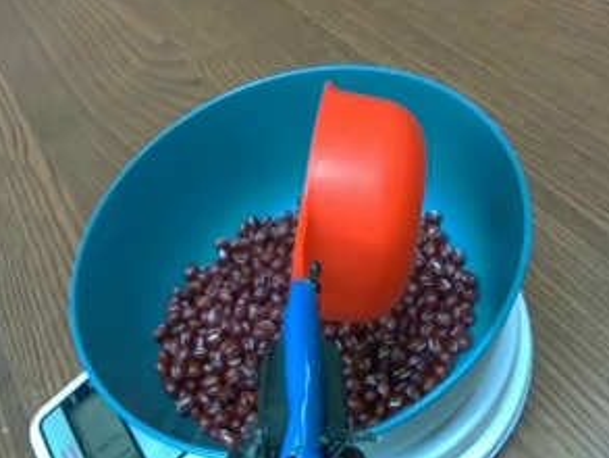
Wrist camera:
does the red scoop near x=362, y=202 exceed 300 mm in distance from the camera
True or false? false
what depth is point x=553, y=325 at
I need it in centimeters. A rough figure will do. 30 cm
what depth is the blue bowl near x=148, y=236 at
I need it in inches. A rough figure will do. 11 in
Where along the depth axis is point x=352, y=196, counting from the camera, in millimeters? 150 mm
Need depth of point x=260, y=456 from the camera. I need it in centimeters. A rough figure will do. 8 cm
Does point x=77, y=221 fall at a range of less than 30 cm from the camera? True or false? false
